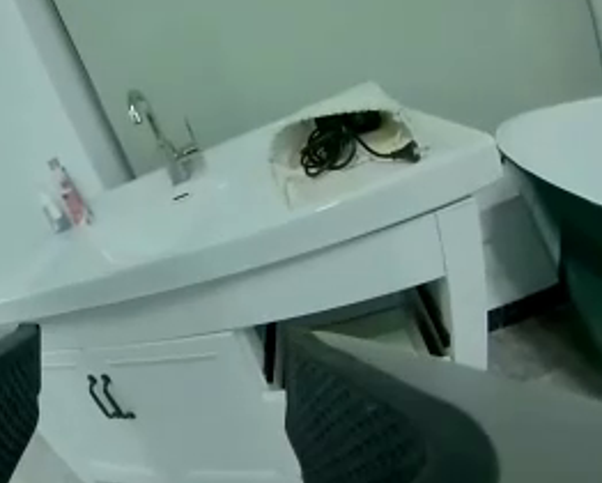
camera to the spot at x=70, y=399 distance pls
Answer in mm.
613 millimeters
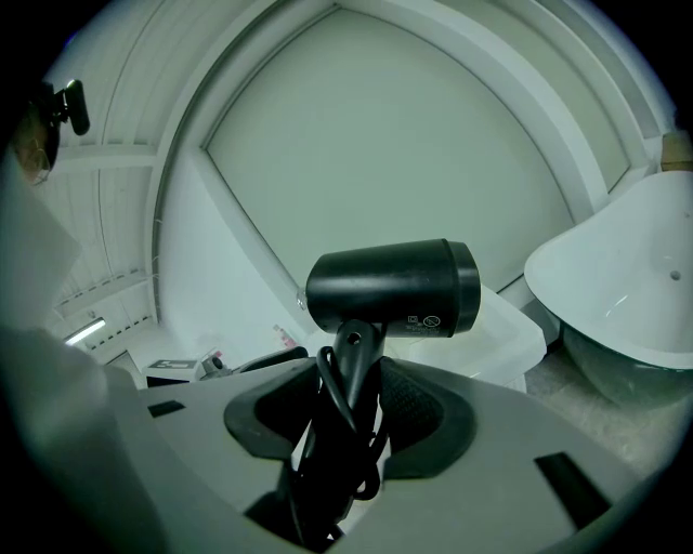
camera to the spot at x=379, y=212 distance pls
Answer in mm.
708 millimeters
